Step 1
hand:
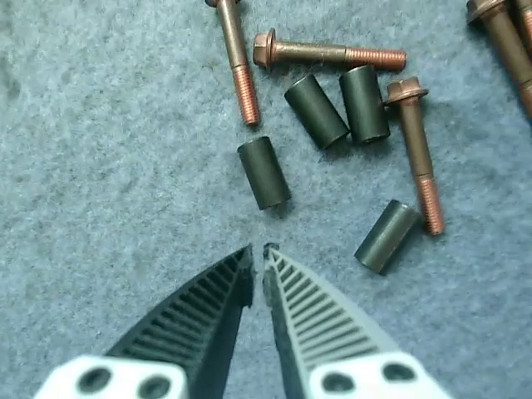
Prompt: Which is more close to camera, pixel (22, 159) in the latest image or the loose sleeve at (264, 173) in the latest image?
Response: The loose sleeve at (264, 173) in the latest image.

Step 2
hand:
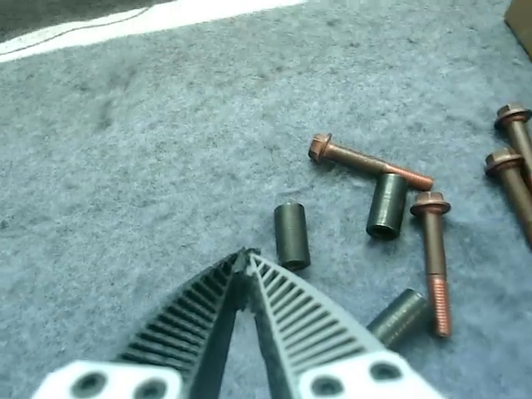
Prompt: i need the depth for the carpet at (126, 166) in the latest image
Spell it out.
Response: Twenty-five centimetres.

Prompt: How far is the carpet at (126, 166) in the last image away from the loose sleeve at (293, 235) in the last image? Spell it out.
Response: Thirteen centimetres.

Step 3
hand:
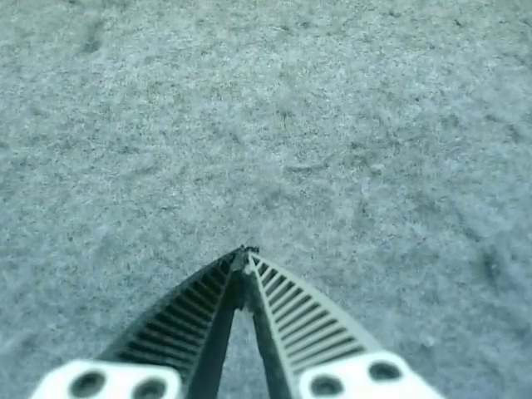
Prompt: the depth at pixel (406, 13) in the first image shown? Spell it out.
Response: Nineteen centimetres.

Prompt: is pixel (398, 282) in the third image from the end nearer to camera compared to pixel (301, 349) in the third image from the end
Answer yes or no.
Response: No.

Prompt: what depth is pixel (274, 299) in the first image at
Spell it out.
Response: Ten centimetres.

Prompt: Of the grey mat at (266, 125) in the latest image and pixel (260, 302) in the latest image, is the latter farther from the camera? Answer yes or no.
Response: No.

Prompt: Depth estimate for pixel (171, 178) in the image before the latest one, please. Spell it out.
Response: Twenty-five centimetres.

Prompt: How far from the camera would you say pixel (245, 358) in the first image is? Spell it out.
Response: Twenty-one centimetres.

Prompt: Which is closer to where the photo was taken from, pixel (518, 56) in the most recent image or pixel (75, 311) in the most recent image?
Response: Pixel (75, 311) in the most recent image.

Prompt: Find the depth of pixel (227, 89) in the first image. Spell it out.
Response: Twenty-one centimetres.

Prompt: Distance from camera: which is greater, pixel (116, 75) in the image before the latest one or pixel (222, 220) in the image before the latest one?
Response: Pixel (116, 75) in the image before the latest one.

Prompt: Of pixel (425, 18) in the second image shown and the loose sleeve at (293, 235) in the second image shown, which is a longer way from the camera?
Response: Pixel (425, 18) in the second image shown.

